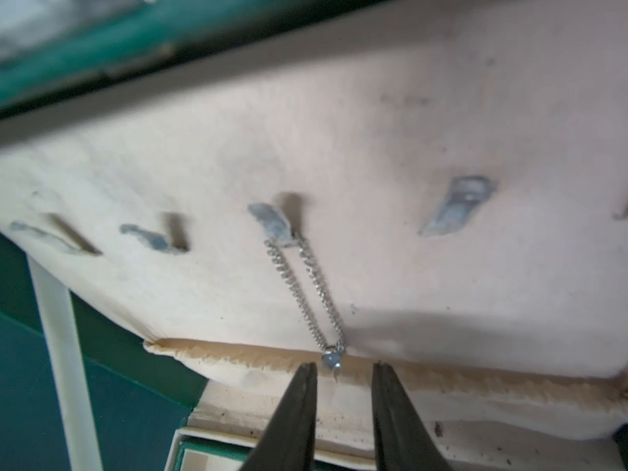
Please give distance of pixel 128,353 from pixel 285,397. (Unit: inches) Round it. It comes to 5in.
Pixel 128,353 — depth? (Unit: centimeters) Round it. Looks like 15cm.
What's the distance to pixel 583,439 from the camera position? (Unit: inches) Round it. That's 4in.
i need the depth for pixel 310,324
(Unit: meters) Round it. I'd say 0.11m.
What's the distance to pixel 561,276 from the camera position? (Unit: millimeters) Roughly 63mm from the viewpoint.
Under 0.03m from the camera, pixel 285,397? No.
